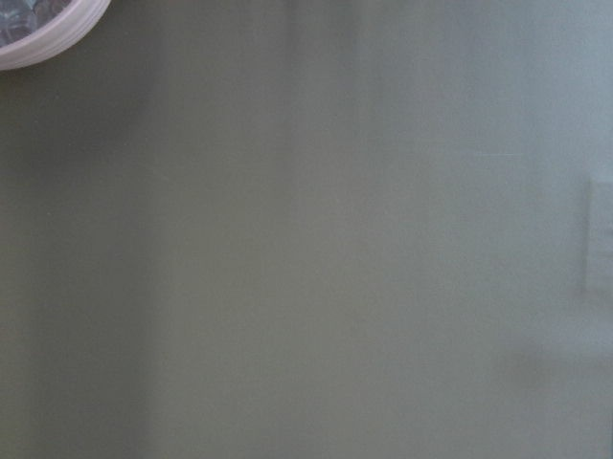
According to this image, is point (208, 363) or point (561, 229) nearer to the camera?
point (208, 363)

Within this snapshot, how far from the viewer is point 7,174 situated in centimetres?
33.0

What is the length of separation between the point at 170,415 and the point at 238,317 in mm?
94

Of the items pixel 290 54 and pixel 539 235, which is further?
pixel 539 235

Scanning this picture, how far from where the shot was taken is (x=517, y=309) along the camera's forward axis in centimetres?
38.4

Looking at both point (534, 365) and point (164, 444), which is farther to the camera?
point (534, 365)

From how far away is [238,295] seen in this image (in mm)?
355

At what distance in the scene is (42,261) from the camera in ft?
1.102

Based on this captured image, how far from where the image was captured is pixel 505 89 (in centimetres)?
37.2

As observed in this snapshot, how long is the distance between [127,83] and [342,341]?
0.869 ft

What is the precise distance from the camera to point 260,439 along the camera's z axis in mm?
363

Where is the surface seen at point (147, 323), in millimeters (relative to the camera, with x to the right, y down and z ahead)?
(-126, 75, 348)

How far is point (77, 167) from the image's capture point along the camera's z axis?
1.100 ft

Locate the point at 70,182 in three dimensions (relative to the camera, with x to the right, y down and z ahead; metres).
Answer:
(-0.180, -0.035, 0.335)

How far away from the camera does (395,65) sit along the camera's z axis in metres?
0.360

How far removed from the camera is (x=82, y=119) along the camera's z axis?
334 millimetres

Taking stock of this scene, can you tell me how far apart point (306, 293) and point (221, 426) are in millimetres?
128

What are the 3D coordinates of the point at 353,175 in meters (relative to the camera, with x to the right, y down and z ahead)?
(0.038, -0.043, 0.361)

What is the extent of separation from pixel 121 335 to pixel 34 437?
103 millimetres

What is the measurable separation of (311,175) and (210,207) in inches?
3.34

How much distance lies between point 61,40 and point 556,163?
38.6 centimetres
